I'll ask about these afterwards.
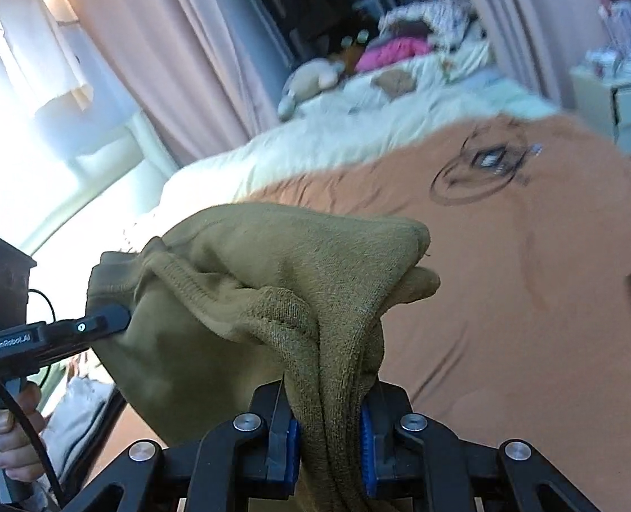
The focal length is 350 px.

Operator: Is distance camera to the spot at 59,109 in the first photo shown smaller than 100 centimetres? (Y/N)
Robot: N
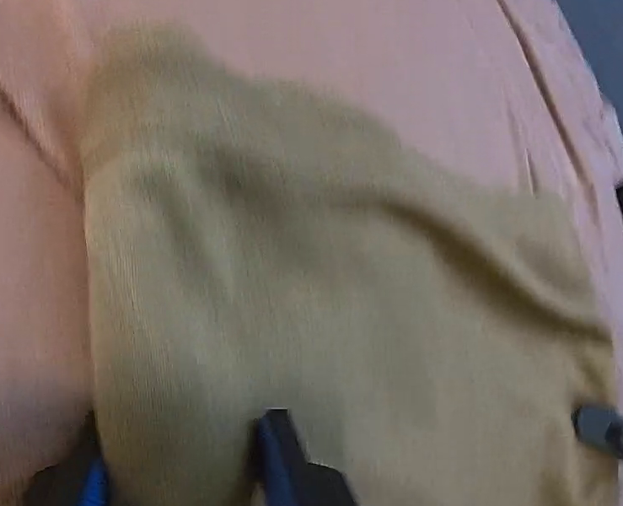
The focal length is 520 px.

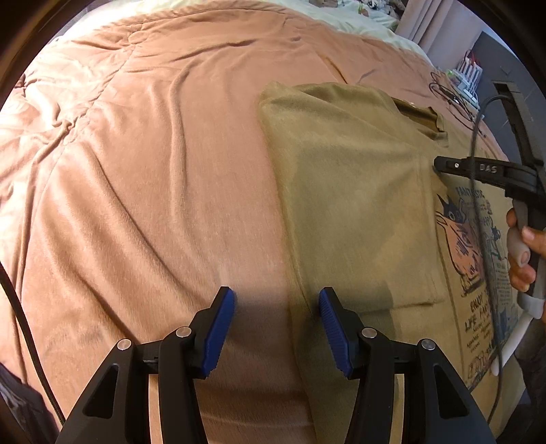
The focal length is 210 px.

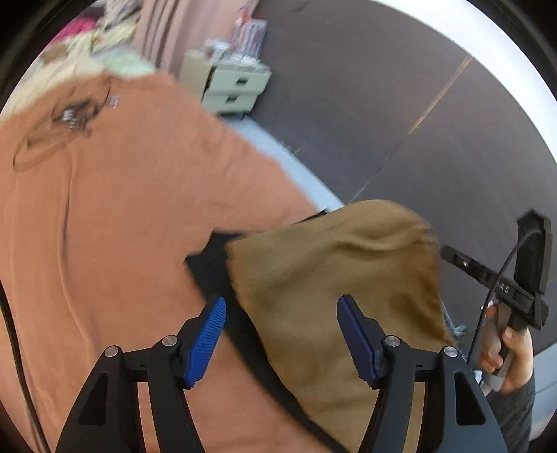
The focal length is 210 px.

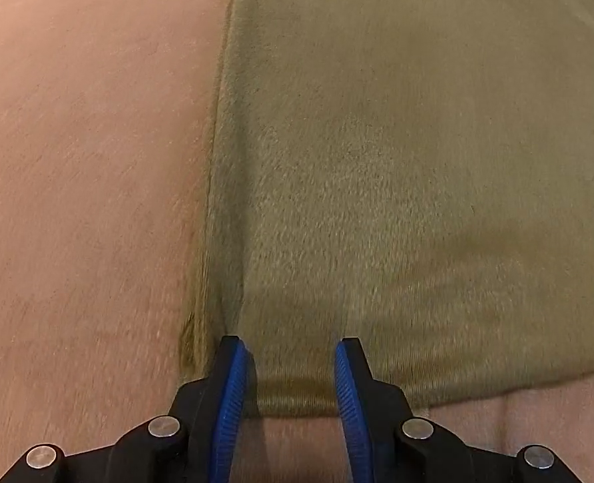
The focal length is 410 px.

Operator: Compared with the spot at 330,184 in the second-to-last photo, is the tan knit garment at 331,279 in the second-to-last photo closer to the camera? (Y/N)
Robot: Y
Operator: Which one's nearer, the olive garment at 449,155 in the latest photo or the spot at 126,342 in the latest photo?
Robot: the spot at 126,342 in the latest photo
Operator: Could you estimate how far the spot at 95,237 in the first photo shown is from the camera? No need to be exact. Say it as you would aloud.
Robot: one hundred thirty-nine centimetres
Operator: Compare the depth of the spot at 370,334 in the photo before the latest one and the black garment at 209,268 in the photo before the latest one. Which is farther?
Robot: the black garment at 209,268 in the photo before the latest one
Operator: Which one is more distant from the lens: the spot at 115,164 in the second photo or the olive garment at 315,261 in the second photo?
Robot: the olive garment at 315,261 in the second photo
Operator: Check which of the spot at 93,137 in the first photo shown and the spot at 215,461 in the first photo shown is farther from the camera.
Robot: the spot at 93,137 in the first photo shown
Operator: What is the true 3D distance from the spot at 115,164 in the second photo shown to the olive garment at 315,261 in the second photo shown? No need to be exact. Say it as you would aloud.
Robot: seven centimetres
